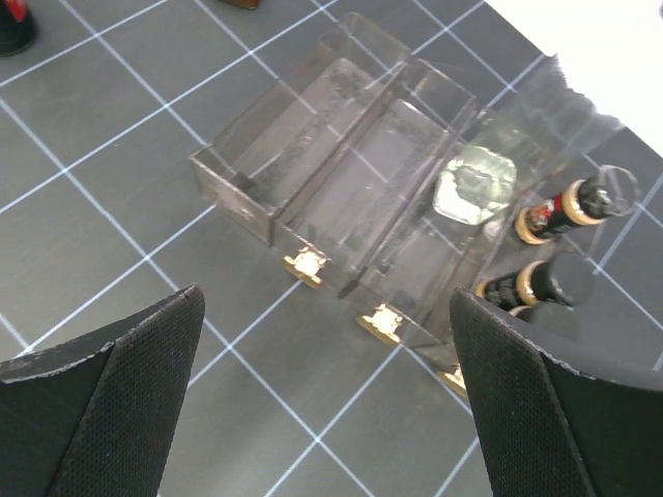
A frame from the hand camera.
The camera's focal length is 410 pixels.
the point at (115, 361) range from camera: 9 centimetres
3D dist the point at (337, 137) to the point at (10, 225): 30 centimetres
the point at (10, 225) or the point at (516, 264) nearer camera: The point at (10, 225)
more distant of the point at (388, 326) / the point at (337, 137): The point at (337, 137)
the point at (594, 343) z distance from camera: 40 centimetres
